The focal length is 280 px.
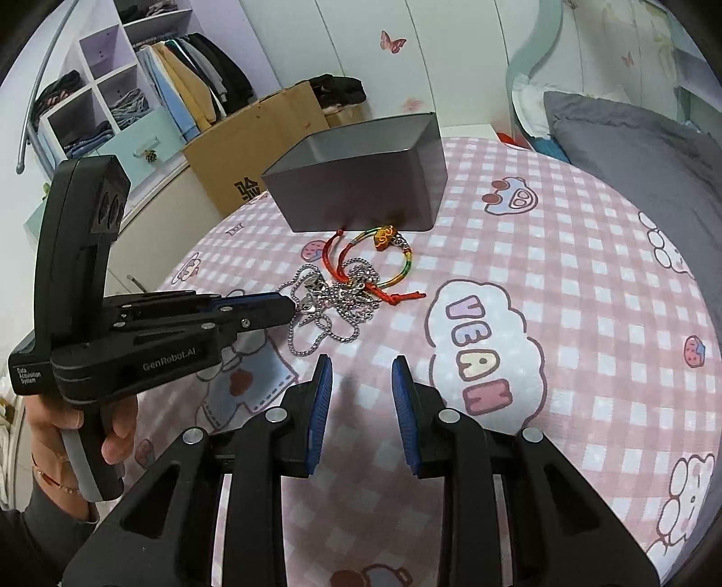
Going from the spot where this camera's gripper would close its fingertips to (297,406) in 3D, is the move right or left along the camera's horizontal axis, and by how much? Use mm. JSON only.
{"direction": "left", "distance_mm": 21}

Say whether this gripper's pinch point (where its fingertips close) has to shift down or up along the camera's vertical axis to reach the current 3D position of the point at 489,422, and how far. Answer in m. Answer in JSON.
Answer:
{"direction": "down", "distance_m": 0.022}

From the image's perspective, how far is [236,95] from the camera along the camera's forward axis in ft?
3.263

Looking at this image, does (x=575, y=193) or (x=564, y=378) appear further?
(x=575, y=193)

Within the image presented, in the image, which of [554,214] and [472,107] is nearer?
[554,214]

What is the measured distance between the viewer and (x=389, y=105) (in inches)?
44.95

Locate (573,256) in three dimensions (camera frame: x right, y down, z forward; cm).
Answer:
(14.2, -2.5, 14.5)

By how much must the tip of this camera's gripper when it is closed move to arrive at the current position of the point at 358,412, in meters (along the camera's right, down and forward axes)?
(-0.002, 0.023, 0.002)

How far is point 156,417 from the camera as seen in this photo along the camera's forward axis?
0.165 metres

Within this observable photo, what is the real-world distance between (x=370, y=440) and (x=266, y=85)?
1.560m

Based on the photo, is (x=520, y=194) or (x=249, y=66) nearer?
(x=520, y=194)

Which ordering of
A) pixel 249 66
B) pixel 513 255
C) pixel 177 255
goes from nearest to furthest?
1. pixel 513 255
2. pixel 177 255
3. pixel 249 66

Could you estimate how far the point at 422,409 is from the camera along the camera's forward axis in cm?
8.2

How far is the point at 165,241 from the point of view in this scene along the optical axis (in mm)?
800

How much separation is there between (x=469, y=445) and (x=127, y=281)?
991 mm

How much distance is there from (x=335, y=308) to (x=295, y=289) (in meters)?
0.043

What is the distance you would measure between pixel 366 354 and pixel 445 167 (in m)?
0.184

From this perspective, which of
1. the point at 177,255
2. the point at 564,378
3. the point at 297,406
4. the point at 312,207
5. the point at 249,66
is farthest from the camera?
the point at 249,66

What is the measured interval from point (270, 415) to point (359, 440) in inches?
2.55

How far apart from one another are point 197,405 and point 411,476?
151 millimetres

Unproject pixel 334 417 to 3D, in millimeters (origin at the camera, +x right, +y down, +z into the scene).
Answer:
(-13, 64, 134)

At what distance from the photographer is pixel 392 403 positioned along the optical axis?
0.129m

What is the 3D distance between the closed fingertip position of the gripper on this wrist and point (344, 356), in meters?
0.029

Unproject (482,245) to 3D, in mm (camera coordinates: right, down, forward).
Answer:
(83, -33, 176)

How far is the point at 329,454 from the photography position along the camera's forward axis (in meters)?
0.121

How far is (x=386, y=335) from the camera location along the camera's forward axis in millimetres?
157

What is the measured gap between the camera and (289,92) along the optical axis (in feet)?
2.328
